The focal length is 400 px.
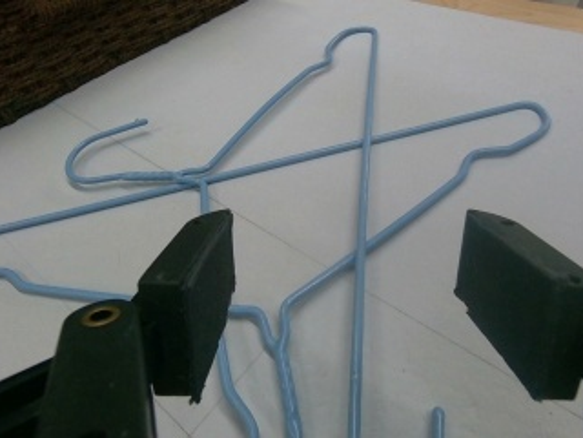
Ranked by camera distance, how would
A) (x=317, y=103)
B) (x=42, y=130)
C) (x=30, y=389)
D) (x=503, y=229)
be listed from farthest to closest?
(x=42, y=130), (x=317, y=103), (x=503, y=229), (x=30, y=389)

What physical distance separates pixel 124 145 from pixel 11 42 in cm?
11.9

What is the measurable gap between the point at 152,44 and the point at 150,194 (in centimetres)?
20.2

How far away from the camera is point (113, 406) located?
0.050 metres

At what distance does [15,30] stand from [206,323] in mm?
326

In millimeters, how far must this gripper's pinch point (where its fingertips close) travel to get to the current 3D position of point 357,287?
78

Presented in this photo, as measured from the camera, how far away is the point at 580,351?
2.61 inches

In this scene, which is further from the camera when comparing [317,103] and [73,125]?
[73,125]

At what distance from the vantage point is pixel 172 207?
236 millimetres

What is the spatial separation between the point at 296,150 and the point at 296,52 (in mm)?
131

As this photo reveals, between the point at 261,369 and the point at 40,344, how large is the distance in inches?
4.18

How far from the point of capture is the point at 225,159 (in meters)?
0.260

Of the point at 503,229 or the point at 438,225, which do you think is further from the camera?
the point at 438,225

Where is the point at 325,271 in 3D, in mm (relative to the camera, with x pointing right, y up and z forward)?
(17, -25, 193)

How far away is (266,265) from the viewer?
7.88 inches

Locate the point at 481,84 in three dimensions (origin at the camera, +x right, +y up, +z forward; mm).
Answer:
(138, 97, 278)

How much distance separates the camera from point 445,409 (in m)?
0.146

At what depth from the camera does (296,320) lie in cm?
17.8

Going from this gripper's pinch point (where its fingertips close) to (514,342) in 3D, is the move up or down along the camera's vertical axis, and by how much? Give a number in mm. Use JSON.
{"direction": "down", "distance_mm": 18}

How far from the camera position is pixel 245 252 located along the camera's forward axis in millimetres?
208

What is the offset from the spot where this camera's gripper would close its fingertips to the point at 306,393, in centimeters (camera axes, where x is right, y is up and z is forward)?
(-0.8, -6.3, 4.5)

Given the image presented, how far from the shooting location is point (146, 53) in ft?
1.226

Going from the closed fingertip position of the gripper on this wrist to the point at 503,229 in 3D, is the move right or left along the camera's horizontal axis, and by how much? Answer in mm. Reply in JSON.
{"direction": "right", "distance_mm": 33}

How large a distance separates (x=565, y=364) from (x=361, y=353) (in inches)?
4.05

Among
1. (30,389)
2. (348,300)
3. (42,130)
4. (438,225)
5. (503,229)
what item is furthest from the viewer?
(42,130)

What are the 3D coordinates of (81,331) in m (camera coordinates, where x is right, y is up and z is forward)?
(-0.034, -0.018, 0.065)
